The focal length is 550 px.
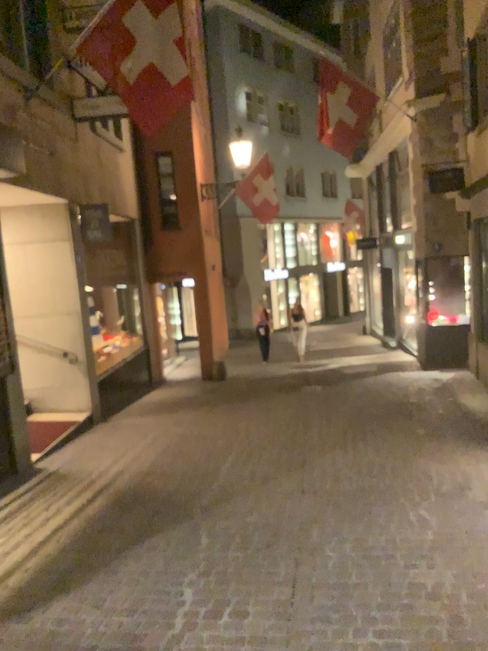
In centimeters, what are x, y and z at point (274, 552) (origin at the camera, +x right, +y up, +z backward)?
(20, -145, -341)

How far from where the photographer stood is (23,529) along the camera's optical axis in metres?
3.98

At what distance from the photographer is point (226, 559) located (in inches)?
132

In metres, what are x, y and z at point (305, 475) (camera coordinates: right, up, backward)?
(0.55, -1.39, -4.85)

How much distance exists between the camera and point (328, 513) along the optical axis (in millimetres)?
3953

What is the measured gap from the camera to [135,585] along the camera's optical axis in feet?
10.2

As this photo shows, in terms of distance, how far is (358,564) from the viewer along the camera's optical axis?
3.17 meters

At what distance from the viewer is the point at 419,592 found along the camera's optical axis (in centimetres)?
285

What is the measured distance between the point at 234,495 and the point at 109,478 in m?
1.24

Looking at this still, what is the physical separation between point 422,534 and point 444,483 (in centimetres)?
97

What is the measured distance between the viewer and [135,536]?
377cm

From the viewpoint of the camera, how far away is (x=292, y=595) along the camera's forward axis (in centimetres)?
289

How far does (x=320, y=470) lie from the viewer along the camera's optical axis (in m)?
4.95

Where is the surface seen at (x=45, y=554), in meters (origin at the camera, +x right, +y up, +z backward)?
(-1.28, -1.53, -3.57)
